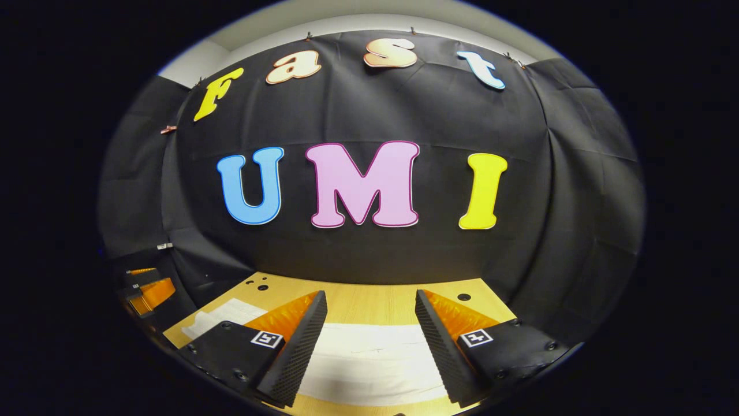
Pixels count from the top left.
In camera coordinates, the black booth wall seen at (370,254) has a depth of 66.3 cm.
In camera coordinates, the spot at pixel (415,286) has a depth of 72.2 cm.
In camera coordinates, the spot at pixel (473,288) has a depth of 64.3 cm.
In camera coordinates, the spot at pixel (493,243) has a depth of 64.5 cm.
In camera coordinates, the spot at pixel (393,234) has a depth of 63.1 cm.
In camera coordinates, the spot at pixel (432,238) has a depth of 63.8 cm.
